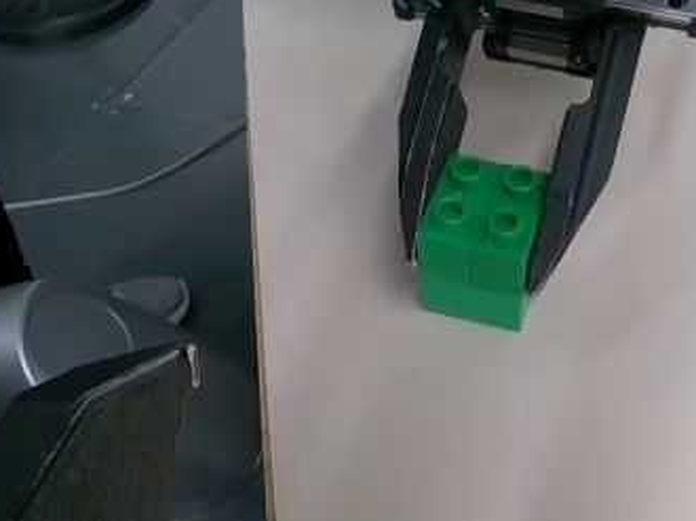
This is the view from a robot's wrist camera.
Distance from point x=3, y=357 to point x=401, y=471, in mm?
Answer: The distance is about 239 millimetres.
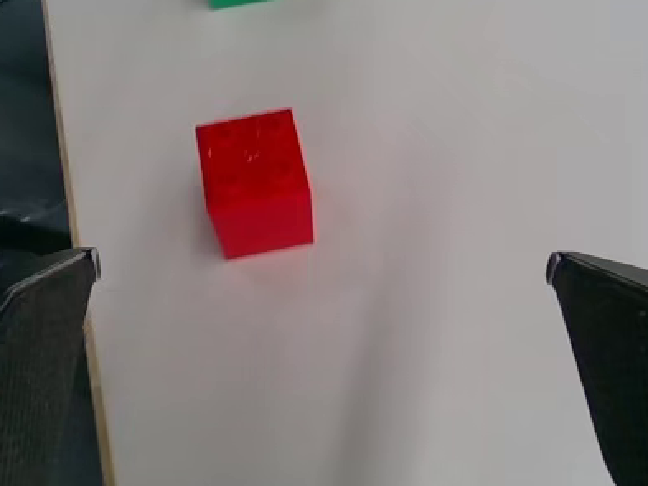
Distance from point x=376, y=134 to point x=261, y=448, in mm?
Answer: The distance is about 116 millimetres.
